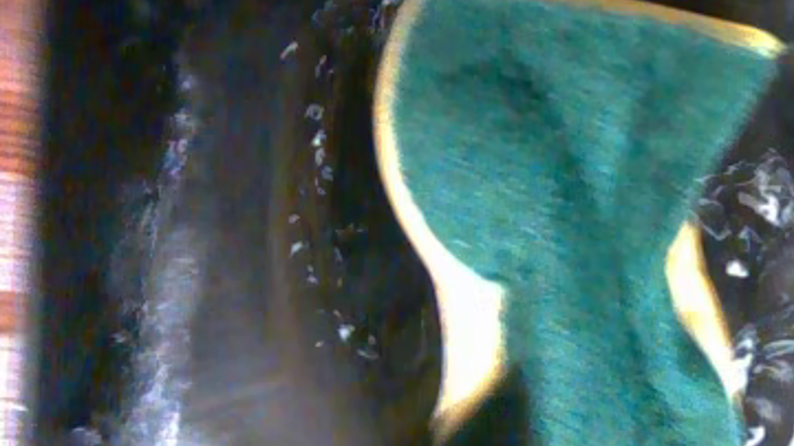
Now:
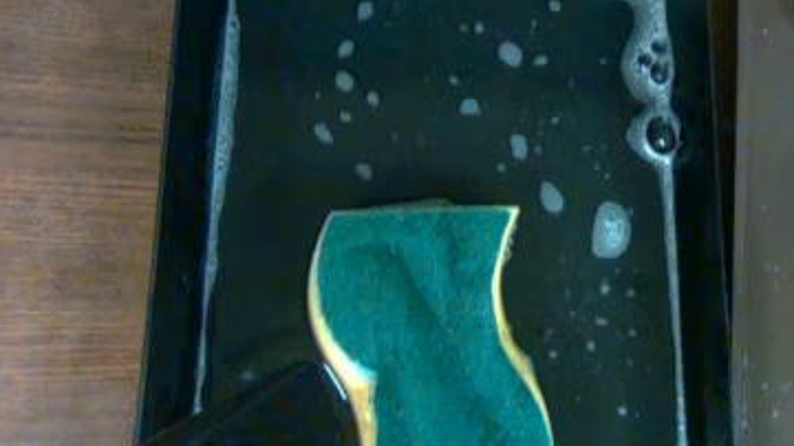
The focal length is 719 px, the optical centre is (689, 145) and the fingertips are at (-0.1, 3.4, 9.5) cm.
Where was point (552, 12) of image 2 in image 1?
out of view
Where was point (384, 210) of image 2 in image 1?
out of view
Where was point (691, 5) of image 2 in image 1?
out of view
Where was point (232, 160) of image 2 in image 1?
out of view
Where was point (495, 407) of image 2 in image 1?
[658, 363]
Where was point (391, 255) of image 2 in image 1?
[532, 90]
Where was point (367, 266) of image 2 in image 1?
[487, 107]
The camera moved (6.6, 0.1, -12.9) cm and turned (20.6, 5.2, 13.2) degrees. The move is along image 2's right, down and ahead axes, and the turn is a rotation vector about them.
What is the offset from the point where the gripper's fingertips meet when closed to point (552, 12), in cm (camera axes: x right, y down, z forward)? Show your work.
Same point in image 1: out of view, so can't triangulate
Depth by eye ≈ 31.5 cm
Right of the camera = (x - centre x) · depth / focal length = (552 - 689) · 31.5 / 719 = -6.0 cm
Down from the camera = (y - centre y) · depth / focal length = (12 - 145) · 31.5 / 719 = -5.8 cm
Offset = (right, down, depth) - fingertips = (-6.0, -5.8, 31.5) - (-0.1, 3.4, 9.5) = (-5.9, -9.2, 22.0) cm
Between the fingers? no
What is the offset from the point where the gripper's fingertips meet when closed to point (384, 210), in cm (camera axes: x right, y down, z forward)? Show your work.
Same point in image 1: out of view, so can't triangulate
Depth by eye ≈ 26.4 cm
Right of the camera = (x - centre x) · depth / focal length = (384 - 689) · 26.4 / 719 = -11.2 cm
Down from the camera = (y - centre y) · depth / focal length = (210 - 145) · 26.4 / 719 = 2.4 cm
Offset = (right, down, depth) - fingertips = (-11.2, 2.4, 26.4) - (-0.1, 3.4, 9.5) = (-11.1, -1.0, 16.9) cm
Between the fingers? no
